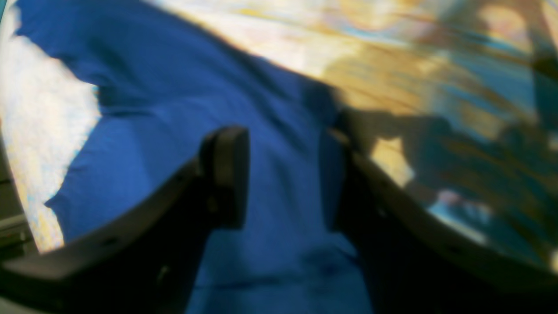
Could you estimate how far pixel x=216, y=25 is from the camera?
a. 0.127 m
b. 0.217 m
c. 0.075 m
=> b
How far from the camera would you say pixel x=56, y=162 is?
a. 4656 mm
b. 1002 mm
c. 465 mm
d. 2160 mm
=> c
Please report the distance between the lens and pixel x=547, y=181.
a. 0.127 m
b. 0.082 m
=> a
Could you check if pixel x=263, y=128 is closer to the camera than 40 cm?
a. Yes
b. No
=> a
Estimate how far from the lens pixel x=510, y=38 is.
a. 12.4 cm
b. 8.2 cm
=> a
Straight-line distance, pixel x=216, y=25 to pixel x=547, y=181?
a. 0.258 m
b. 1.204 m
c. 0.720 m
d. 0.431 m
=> a
